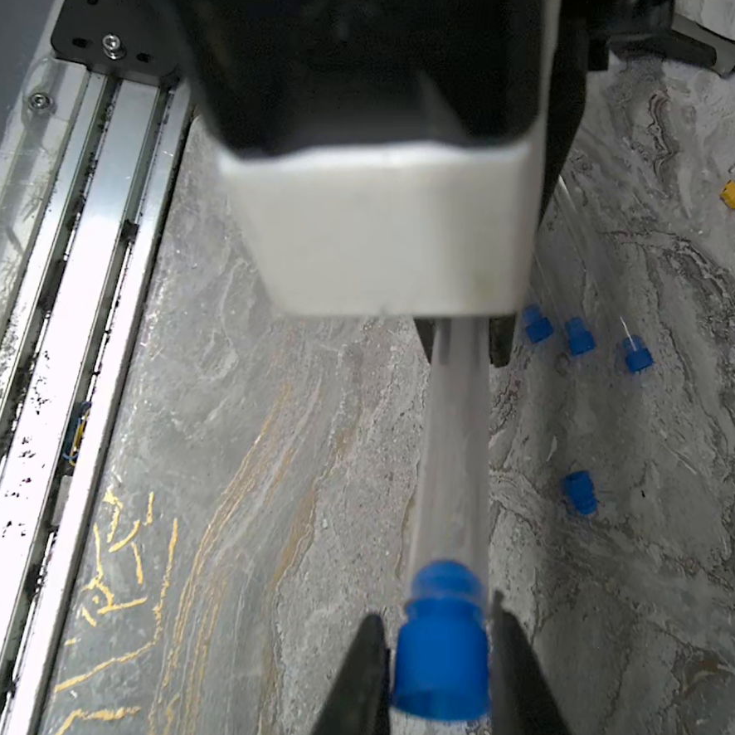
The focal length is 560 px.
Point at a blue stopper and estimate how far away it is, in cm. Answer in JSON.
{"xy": [442, 647], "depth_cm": 8.3}
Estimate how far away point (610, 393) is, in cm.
36.0
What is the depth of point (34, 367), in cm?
28.2
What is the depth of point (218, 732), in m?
0.256
